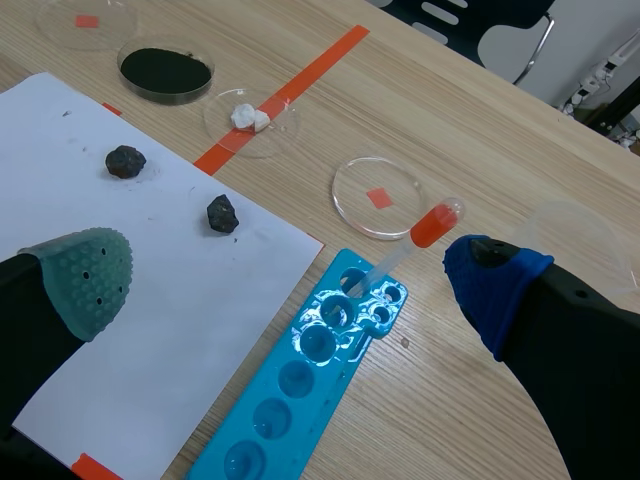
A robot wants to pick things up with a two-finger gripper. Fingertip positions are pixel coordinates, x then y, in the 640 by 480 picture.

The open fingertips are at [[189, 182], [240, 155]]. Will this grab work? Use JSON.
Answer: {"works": false, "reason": "misses"}

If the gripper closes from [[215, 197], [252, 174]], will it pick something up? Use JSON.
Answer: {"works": false, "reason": "finger_hits_object"}

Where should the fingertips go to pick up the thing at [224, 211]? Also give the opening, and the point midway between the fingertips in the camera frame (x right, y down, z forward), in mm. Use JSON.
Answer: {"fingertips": [[195, 230], [244, 207]], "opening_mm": 43, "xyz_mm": [-84, -15, 309]}

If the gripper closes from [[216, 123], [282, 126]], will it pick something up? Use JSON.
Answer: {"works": true}

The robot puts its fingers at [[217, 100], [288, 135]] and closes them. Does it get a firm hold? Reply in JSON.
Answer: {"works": true}

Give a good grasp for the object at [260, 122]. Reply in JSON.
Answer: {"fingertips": [[211, 106], [288, 138]]}

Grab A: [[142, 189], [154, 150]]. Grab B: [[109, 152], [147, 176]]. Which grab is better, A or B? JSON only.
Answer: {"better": "B", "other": "slips"}

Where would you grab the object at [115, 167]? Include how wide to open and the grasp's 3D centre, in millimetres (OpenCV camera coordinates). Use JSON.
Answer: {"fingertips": [[92, 171], [159, 159]], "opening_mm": 51, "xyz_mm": [-161, -59, 314]}

